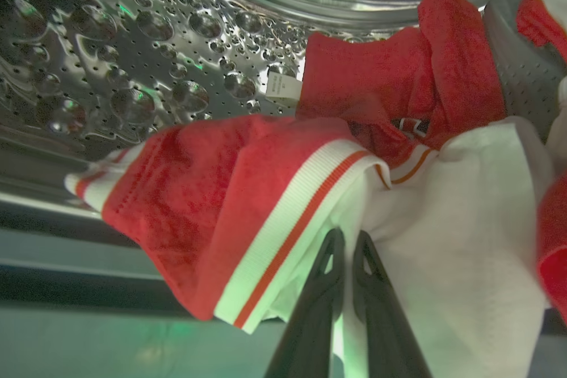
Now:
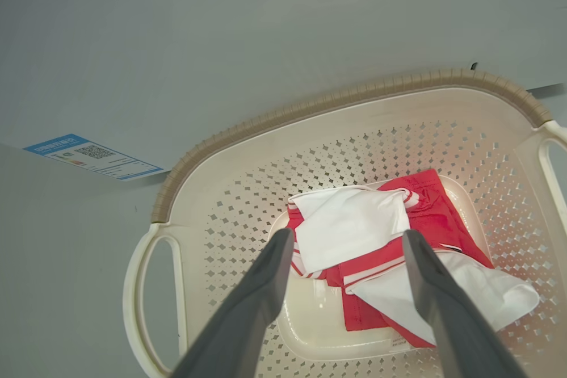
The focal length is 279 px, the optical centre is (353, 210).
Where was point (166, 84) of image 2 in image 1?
out of view
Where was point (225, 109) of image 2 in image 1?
out of view
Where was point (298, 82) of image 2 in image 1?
out of view
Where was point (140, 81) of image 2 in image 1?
out of view
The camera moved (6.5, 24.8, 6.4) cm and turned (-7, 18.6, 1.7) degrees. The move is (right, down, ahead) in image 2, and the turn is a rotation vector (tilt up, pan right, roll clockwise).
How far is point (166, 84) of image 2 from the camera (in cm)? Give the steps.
Match in image 1: out of view, so can't triangulate
Depth by eye ≈ 19.1 cm
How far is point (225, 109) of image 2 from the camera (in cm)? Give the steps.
Match in image 1: out of view, so can't triangulate
Depth by eye ≈ 22.7 cm
